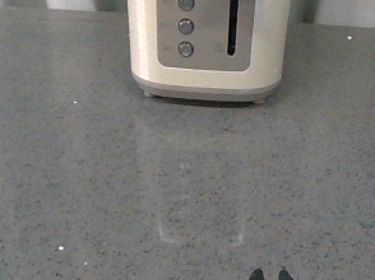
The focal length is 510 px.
**Question:** Of point (329,220) and point (294,167), which has the smaller depth? Tell me briefly.
**Answer:** It's point (329,220).

**Question:** From the viewpoint of this shot, is point (311,177) under 50 cm away?
**Answer:** yes

**Question:** From this vantage point, how far off is point (262,102)? In cm, please. Tell me briefly.
**Answer:** Point (262,102) sits about 52.2 cm away.

